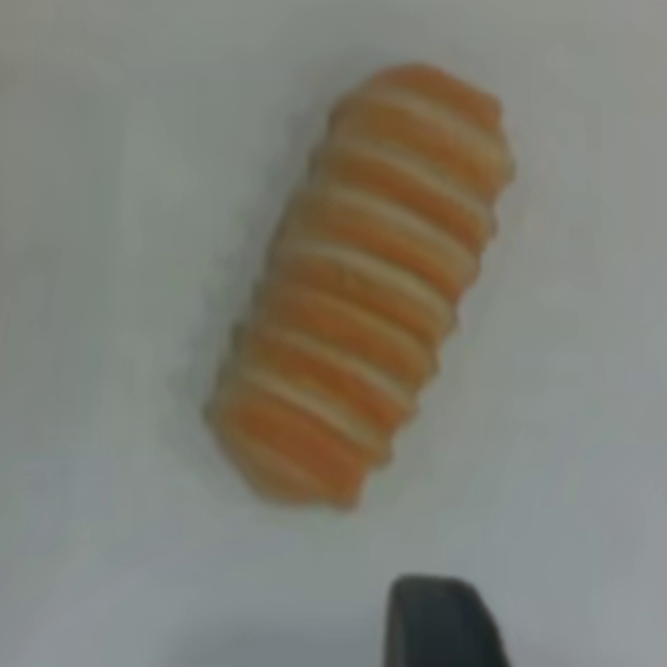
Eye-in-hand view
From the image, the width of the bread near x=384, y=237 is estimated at 6 cm.
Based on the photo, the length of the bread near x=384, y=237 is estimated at 14 cm.
